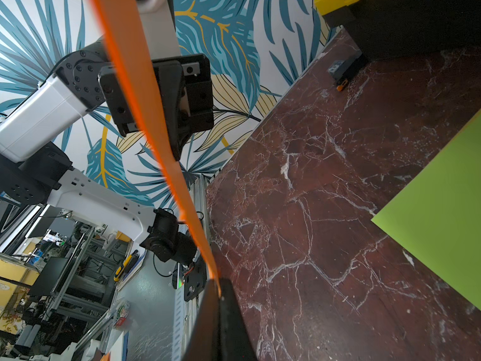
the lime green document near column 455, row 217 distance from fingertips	26 cm
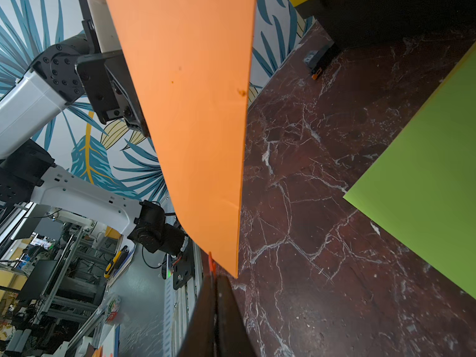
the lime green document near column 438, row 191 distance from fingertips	26 cm
